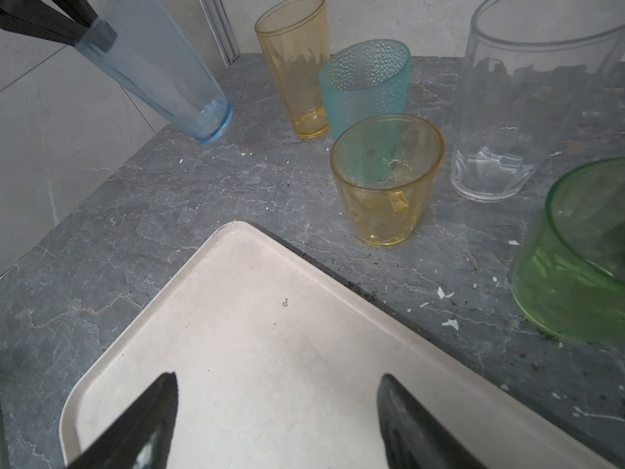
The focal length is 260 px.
Prompt: Would packing the tall translucent blue tumbler seen at (x=148, y=57) away shrink the tally of items right of the gripper in the camera's view?
Response: no

Prompt: As a diptych made by cutting this image in two, which panel omits the tall translucent blue tumbler seen at (x=148, y=57), right or left?
Response: right

